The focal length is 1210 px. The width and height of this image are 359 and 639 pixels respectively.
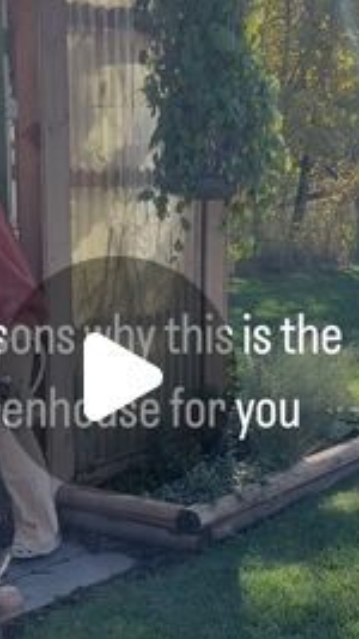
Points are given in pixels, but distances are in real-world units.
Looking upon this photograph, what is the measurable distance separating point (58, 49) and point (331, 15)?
11134 millimetres

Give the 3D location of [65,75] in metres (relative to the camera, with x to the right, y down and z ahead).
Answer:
(-0.50, -1.06, 5.32)

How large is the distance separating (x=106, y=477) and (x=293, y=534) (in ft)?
3.19

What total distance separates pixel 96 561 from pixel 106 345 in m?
1.11

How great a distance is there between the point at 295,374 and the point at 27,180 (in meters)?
2.03

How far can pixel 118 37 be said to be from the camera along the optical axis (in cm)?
572

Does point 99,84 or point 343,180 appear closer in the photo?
point 99,84

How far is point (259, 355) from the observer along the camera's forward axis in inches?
270

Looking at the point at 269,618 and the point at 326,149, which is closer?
the point at 269,618

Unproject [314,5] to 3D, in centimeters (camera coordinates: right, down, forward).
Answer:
(171, -398, 1572)

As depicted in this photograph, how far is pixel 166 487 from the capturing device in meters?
5.70

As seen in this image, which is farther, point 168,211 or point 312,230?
point 312,230

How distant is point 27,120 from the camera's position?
527 cm

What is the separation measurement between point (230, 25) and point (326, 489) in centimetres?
232

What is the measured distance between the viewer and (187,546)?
5187 mm

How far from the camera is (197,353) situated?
636cm

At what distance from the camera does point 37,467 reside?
514 cm

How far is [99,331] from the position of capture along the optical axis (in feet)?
18.8

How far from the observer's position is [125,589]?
187 inches

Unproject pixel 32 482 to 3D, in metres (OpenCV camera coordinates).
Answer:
(-0.63, 0.70, 5.14)

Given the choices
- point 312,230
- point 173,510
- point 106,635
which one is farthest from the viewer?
point 312,230

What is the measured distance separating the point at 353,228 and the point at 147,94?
10.5 metres

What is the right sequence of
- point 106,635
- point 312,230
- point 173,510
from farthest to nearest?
point 312,230
point 173,510
point 106,635
